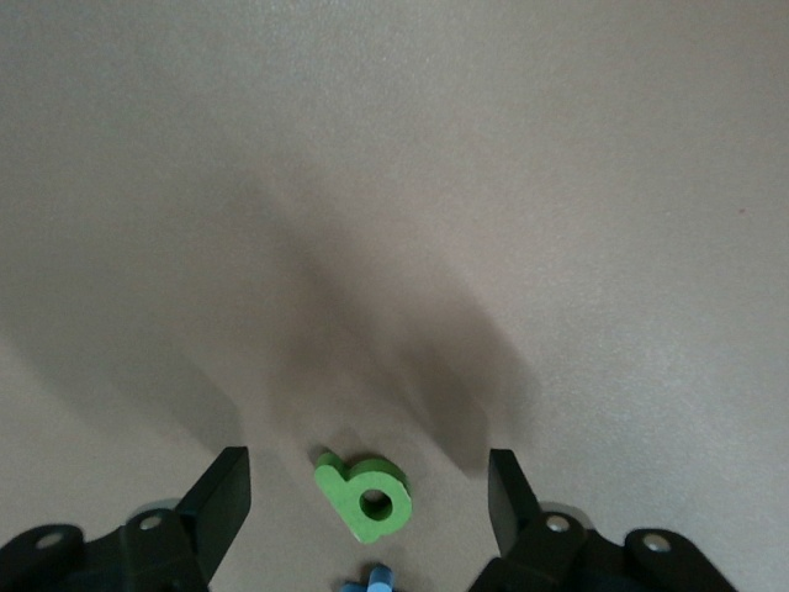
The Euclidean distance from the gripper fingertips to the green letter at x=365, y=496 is 0.2 in.
